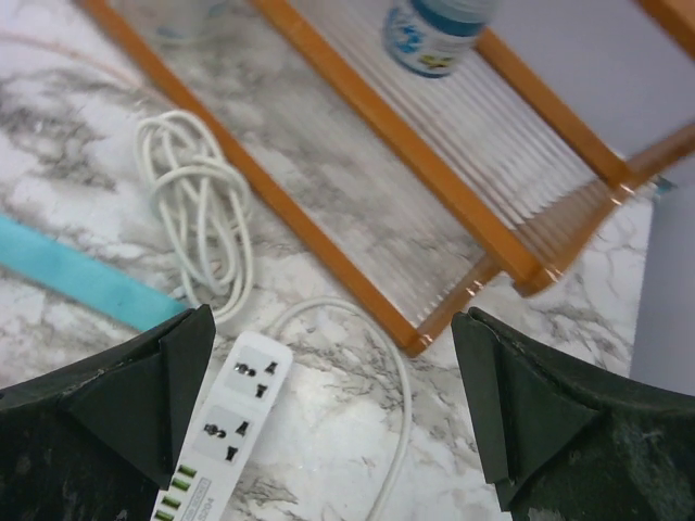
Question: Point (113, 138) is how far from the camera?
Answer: Depth: 39.2 cm.

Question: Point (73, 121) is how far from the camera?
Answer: Depth: 38.7 cm.

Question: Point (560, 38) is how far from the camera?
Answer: Depth: 42.5 cm.

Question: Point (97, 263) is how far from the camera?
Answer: Depth: 31.1 cm.

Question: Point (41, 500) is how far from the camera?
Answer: Depth: 6.9 cm.

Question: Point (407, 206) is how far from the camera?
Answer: Depth: 45.3 cm.

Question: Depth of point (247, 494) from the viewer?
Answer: It's about 33.8 cm away.

